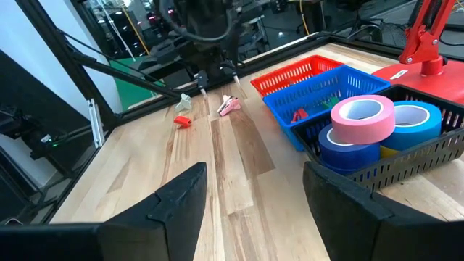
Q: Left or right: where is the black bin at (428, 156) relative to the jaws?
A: Right
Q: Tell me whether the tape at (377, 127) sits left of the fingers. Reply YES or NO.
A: NO
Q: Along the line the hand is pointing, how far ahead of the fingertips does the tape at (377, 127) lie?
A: 11.8 centimetres
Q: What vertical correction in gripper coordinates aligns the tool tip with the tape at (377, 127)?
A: 2.2 centimetres down
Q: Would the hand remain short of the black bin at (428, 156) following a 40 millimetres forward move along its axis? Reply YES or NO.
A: YES
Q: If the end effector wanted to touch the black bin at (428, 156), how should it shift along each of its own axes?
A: 17.5 centimetres right, then 4.8 centimetres down, then 10.6 centimetres forward
